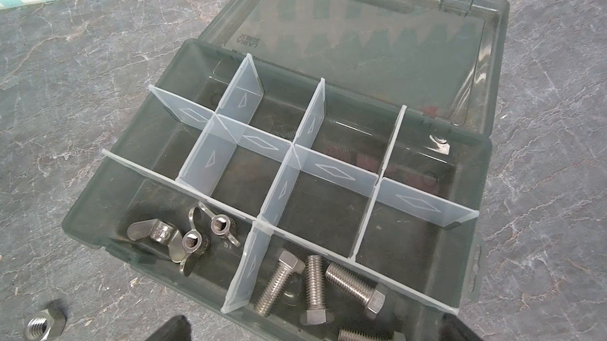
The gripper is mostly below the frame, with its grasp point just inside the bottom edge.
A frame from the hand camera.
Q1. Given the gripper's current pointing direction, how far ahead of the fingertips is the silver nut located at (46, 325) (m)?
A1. 0.089 m more.

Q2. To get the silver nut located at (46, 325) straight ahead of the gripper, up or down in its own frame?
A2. Move down.

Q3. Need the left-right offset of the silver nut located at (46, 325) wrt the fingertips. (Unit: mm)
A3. It's 230 mm left.

